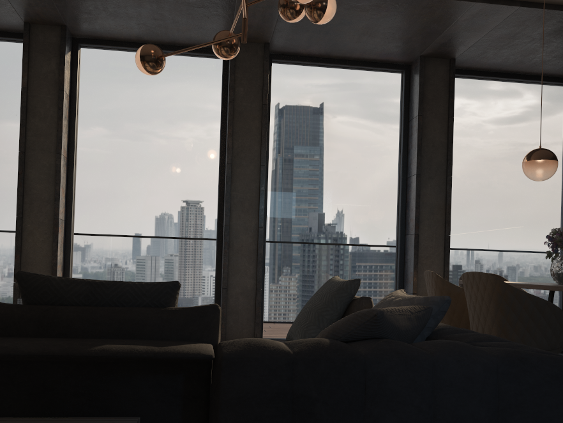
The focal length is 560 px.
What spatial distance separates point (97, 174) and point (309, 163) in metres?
2.13

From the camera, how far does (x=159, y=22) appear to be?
5.26 metres

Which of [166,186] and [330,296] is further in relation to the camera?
[166,186]

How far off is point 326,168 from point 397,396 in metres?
4.45

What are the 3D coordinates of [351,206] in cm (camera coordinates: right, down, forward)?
(73, -5, 594)

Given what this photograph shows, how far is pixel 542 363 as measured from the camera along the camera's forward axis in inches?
66.9

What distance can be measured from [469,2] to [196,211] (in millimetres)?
3060

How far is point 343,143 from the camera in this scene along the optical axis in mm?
5987

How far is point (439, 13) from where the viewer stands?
494cm

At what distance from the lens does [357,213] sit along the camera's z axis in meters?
5.94

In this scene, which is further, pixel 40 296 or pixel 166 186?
pixel 166 186

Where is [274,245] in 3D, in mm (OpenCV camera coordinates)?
(-76, 346, 5782)

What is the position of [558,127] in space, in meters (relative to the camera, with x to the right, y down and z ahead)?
(3.04, -0.91, 6.36)

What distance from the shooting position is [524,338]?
3103mm

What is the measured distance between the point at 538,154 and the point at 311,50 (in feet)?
8.54

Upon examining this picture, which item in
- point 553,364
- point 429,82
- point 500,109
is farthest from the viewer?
point 500,109

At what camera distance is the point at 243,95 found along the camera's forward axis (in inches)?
221

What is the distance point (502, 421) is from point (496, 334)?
63.1 inches

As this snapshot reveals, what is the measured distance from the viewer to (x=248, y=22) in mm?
5210

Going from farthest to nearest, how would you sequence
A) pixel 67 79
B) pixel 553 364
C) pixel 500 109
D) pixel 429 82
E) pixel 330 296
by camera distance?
pixel 500 109
pixel 429 82
pixel 67 79
pixel 330 296
pixel 553 364

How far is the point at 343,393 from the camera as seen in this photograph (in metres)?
1.58

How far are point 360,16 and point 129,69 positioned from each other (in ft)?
7.61

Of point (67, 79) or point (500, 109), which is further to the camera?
point (500, 109)
